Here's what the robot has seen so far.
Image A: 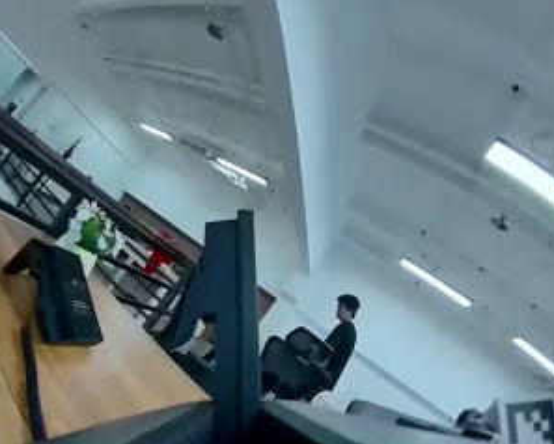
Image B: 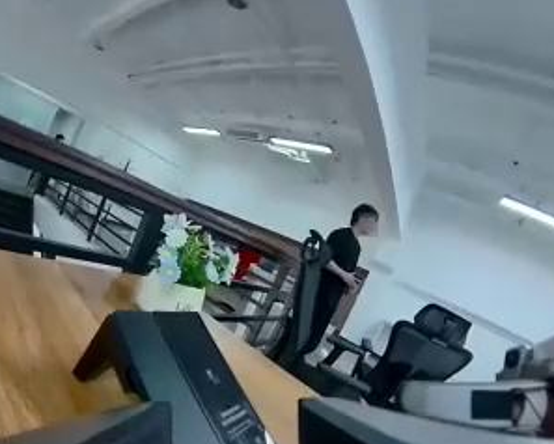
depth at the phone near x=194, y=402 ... 0.19 m.
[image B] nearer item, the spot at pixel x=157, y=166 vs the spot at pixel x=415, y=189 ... The spot at pixel x=415, y=189.
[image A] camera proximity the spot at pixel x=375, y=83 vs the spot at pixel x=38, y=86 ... The spot at pixel x=375, y=83.
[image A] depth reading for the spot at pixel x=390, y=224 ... 4.46 m.
